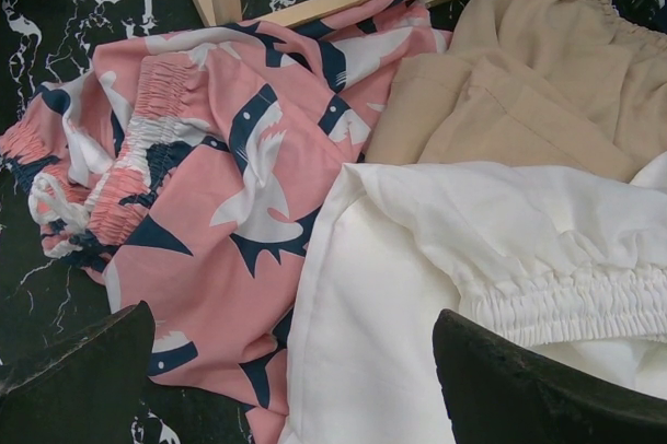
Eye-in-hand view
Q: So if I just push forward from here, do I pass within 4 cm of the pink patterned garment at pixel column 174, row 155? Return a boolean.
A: false
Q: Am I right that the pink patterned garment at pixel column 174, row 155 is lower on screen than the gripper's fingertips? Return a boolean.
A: false
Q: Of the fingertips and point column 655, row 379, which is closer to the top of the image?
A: the fingertips
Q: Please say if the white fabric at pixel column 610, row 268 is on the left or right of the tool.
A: right
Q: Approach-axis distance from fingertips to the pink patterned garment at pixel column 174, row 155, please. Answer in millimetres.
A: 157 mm
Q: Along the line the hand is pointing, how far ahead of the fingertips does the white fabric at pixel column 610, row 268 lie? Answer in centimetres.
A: 7.7 cm
